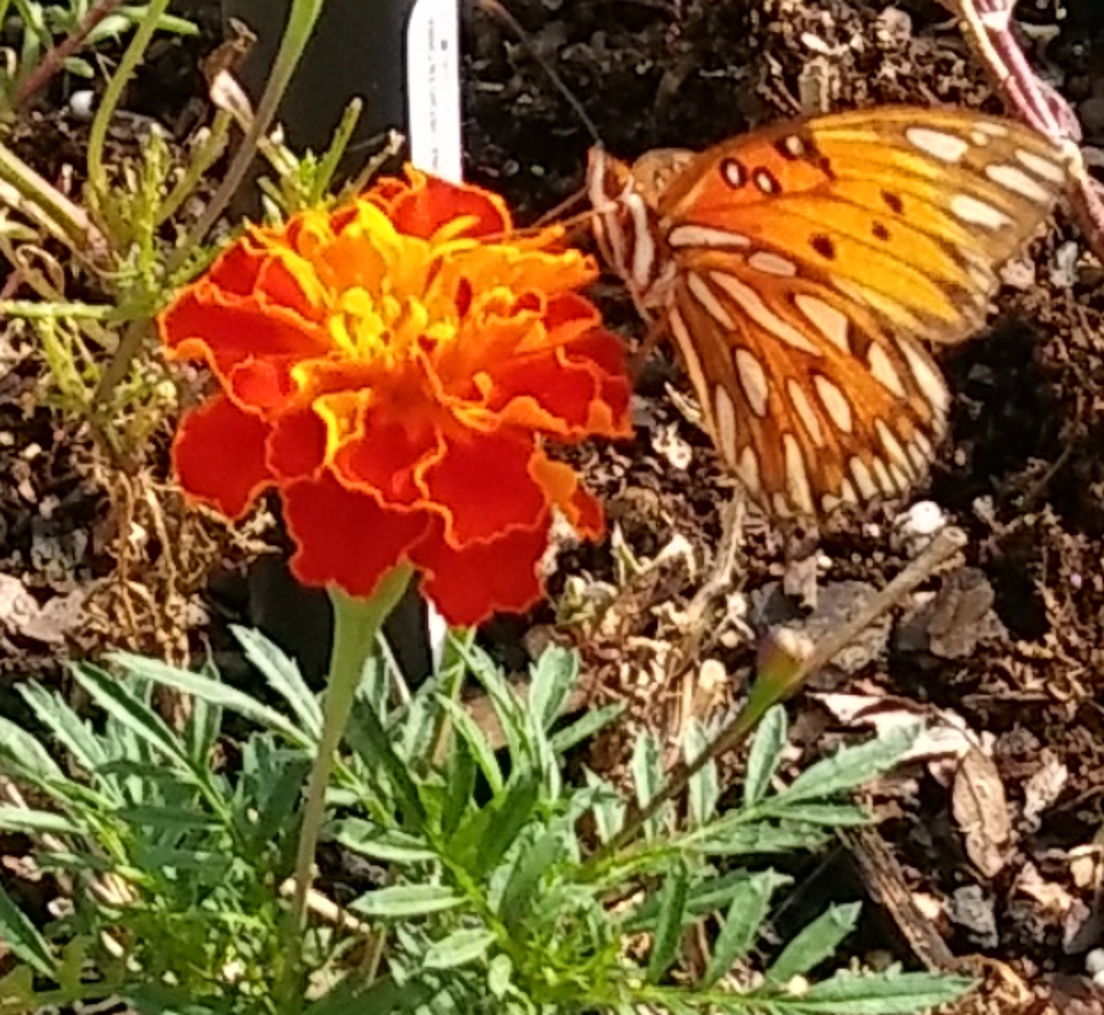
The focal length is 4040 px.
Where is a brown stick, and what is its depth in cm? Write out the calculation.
Pixel: (795, 681)
Edges: (600, 855), (959, 532)
Apparent span = sqrt((959 - 600)**2 + (855 - 532)**2) = 483 px
Real span ~ 4.8 cm
Depth = focal length * real span / apparent span = 4040 * 4.8 / 483 = 40.1 cm
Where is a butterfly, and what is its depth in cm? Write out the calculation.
Pixel: (825, 281)
Edges: (694, 388), (1021, 125)
Apparent span = sqrt((1021 - 694)**2 + (388 - 125)**2) = 420 px
Real span ~ 4.8 cm
Depth = focal length * real span / apparent span = 4040 * 4.8 / 420 = 46.2 cm
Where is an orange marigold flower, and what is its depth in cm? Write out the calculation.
Pixel: (400, 391)
Edges: (184, 292), (600, 509)
Apparent span = sqrt((600 - 184)**2 + (509 - 292)**2) = 469 px
Real span ~ 4.5 cm
Depth = focal length * real span / apparent span = 4040 * 4.5 / 469 = 38.8 cm
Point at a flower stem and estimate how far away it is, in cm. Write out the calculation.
Pixel: (338, 708)
Edges: (296, 925), (395, 569)
Apparent span = sqrt((395 - 296)**2 + (925 - 569)**2) = 370 px
Real span ~ 3.6 cm
Depth = focal length * real span / apparent span = 4040 * 3.6 / 370 = 39.3 cm
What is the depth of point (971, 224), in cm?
45.6
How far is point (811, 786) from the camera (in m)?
0.447
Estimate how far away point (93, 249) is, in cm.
51.6
